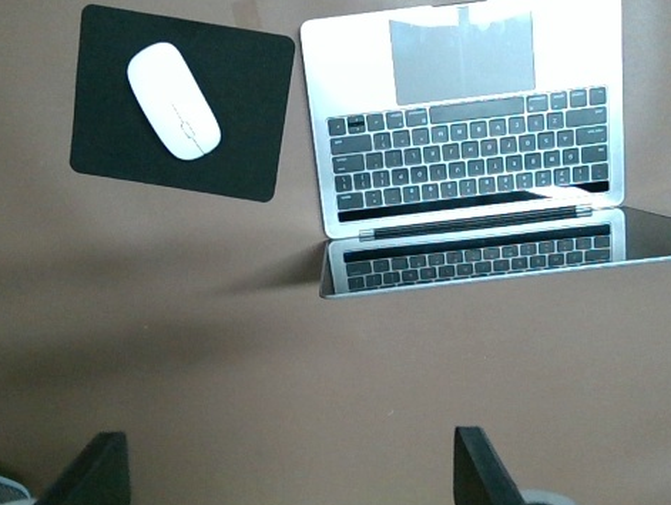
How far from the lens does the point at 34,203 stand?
555mm

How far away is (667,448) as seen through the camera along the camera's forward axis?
62.1 cm

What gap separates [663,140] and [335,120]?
0.327 m

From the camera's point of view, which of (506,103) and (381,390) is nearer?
(506,103)

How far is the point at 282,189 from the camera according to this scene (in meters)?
0.553

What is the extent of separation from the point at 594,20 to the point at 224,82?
35.8 centimetres

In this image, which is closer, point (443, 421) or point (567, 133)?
point (567, 133)

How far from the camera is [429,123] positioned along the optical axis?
0.533m

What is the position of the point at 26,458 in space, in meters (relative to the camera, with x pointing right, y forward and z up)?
(-0.347, 0.619, -0.231)

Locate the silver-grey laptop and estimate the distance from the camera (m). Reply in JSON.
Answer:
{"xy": [467, 114], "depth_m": 0.532}

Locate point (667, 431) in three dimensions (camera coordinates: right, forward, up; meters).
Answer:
(0.367, 0.616, -0.197)

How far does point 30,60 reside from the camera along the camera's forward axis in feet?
1.718

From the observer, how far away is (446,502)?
63.4 cm

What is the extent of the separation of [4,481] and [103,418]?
0.116 metres

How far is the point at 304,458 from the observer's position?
62.1 centimetres

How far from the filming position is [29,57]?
523 mm

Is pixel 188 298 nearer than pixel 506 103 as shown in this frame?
No

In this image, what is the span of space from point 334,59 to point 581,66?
0.781 feet
